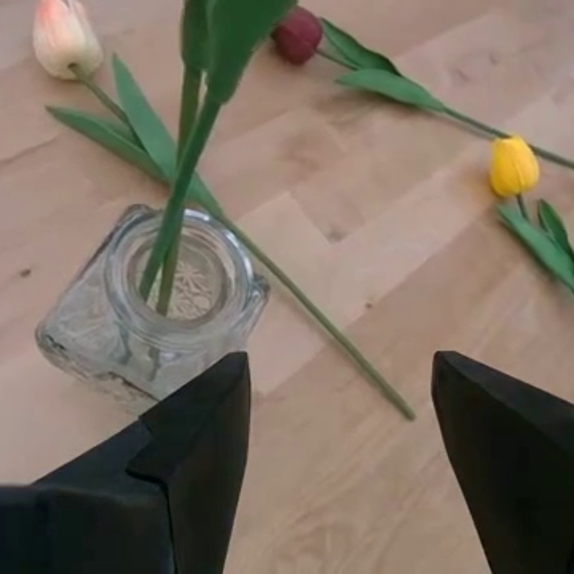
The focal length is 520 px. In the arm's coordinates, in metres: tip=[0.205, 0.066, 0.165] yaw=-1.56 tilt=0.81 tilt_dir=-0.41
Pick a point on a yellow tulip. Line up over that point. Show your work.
Yellow tulip: pixel (511, 165)
Where the gripper would land: (174, 446)
Error right in the image ≈ 0.225 m
Error up in the image ≈ 0.206 m
Image right, in the arm's axes = (cos(yaw), sin(yaw)) = (cos(-1.56), sin(-1.56)) = (0.011, -1.000)
Image up, in the arm's axes = (-sin(yaw), cos(yaw)) = (1.000, 0.011)
Move = error right × image right + error up × image up = 0.225 × (0.011, -1.000) + 0.206 × (1.000, 0.011) = (0.208, -0.223) m
Target = tip + move = (0.205, 0.066) + (0.208, -0.223) = (0.413, -0.157) m
Distance to move = √(0.208² + (-0.223)²) = 0.305 m
Lined up to begin with (within 0.02 m)? 0.305 ≥ 0.02, so no
